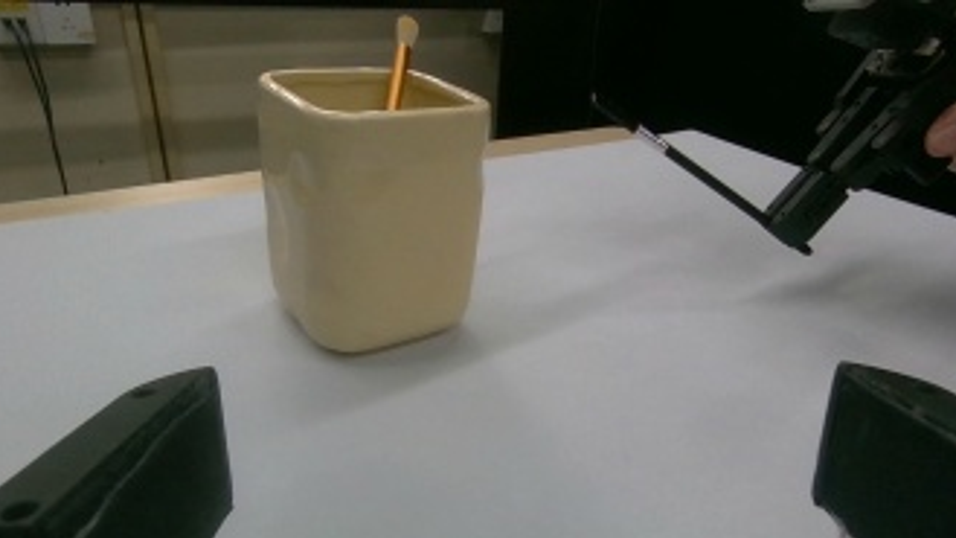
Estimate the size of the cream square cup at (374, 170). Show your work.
Actual size ≈ 13.5 cm
Edge pixels: (374, 68), (374, 347)
Size in the image = 347 − 68 = 279 px
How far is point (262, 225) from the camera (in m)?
0.405
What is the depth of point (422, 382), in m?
0.281
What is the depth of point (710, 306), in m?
0.365
